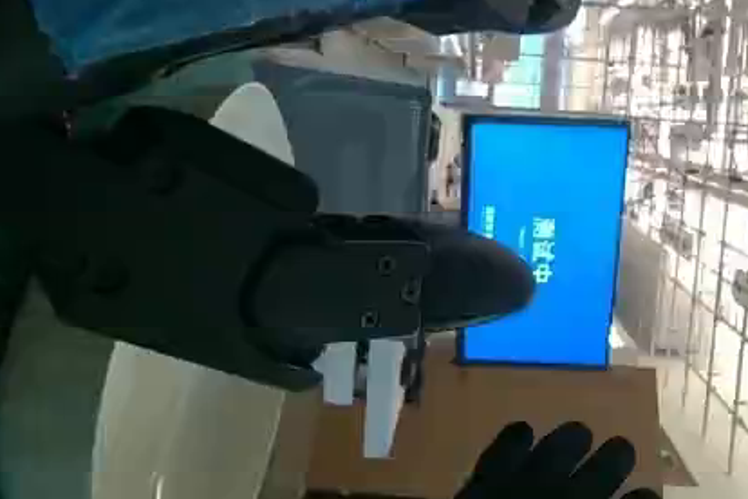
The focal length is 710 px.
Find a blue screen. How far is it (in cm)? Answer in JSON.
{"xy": [542, 244], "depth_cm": 146.6}
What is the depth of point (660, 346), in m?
5.092
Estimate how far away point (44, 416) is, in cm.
21.3
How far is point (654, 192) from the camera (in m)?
5.175
